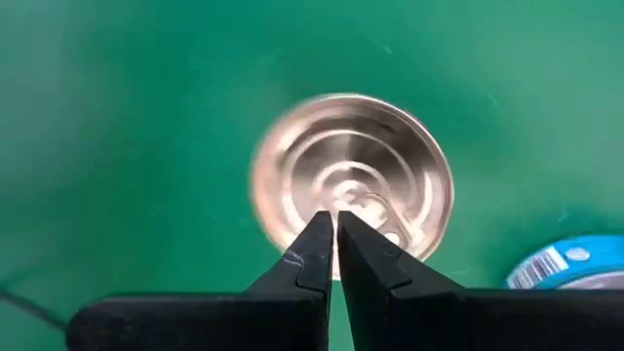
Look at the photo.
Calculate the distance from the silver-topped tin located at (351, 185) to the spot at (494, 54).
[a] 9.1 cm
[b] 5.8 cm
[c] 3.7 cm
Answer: [a] 9.1 cm
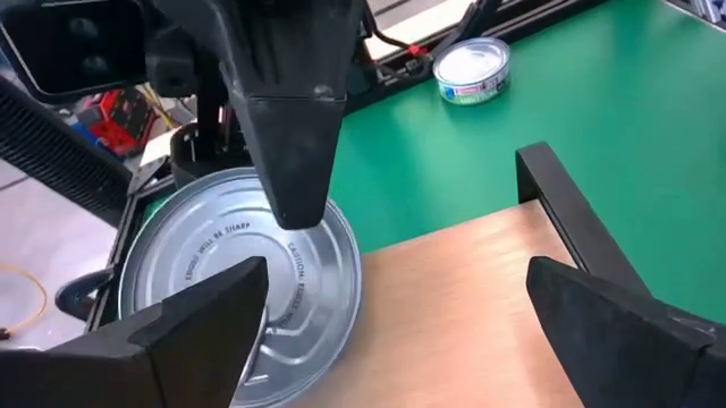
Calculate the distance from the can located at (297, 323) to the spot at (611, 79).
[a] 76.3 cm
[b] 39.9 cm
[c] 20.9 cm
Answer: [b] 39.9 cm
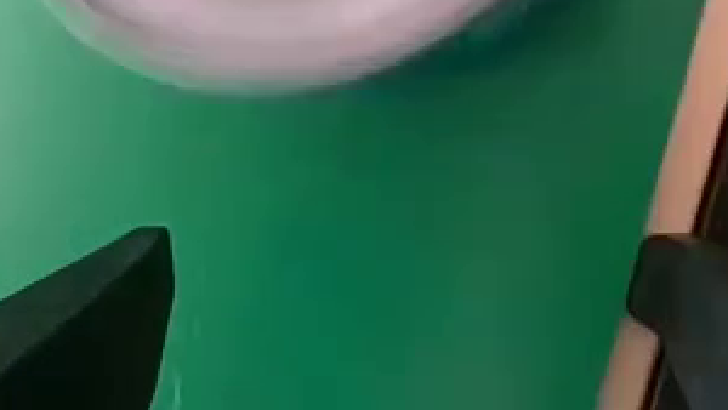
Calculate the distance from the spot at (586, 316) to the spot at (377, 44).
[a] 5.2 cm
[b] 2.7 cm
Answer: [a] 5.2 cm
